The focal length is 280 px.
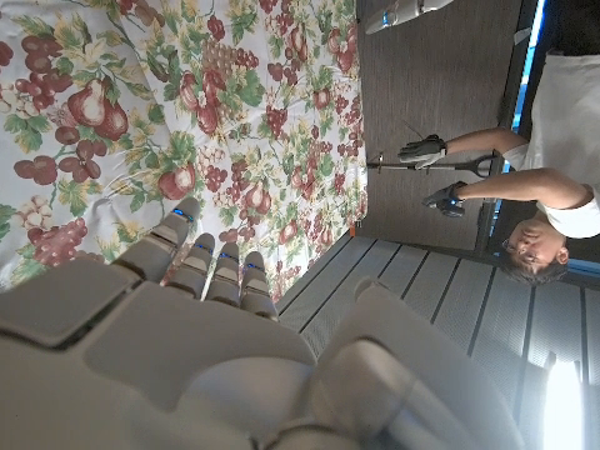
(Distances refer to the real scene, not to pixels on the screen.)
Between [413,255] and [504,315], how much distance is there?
64.0 centimetres

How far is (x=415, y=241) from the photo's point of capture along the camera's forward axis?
2.310m

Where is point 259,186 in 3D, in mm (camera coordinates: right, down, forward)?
(-116, -97, 756)

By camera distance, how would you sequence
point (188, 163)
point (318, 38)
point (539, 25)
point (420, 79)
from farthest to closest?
1. point (420, 79)
2. point (539, 25)
3. point (318, 38)
4. point (188, 163)

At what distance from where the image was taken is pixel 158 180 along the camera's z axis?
0.521m

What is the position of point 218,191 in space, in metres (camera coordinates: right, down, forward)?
(-0.204, -0.075, 0.662)

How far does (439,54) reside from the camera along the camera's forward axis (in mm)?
1730

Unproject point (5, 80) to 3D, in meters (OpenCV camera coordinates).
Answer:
(-0.409, -0.186, 0.339)

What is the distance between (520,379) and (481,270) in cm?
75.7

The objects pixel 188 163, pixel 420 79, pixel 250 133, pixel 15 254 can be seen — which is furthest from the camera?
pixel 420 79

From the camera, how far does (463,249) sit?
219.1 cm

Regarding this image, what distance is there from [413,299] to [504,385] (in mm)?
574

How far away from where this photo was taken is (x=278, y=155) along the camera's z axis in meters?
0.798

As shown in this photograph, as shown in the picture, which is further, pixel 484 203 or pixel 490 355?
pixel 484 203

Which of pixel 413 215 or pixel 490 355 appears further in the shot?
pixel 413 215

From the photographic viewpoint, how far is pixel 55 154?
15.88 inches

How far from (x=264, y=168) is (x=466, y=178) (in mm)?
1641

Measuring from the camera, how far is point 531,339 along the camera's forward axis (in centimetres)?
162.7

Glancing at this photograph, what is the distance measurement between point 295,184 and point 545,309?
5.809 feet

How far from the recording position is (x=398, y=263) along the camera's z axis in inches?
85.98

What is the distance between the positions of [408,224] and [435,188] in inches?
13.11

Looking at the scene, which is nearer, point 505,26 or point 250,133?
point 250,133

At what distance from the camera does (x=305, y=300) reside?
6.283 feet
